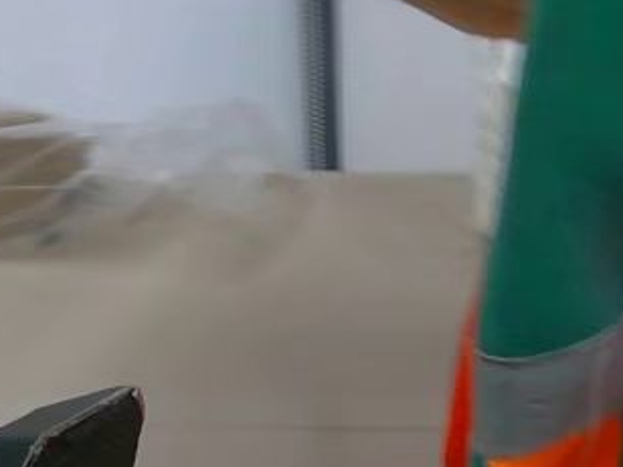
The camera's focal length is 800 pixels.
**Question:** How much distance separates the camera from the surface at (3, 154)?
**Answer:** Approximately 21.1 in.

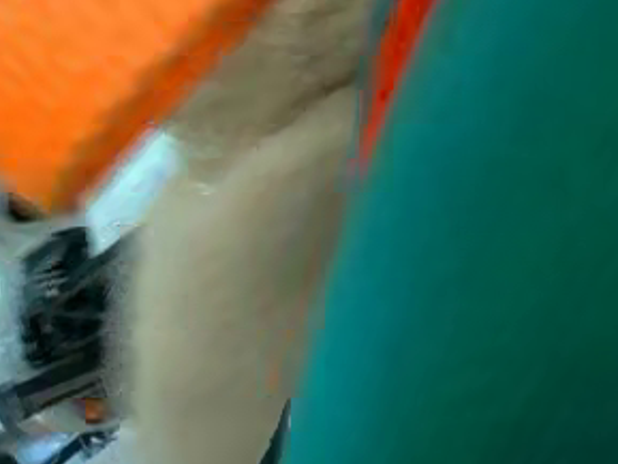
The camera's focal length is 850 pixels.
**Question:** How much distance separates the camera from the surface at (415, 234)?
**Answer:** Approximately 2.5 in.

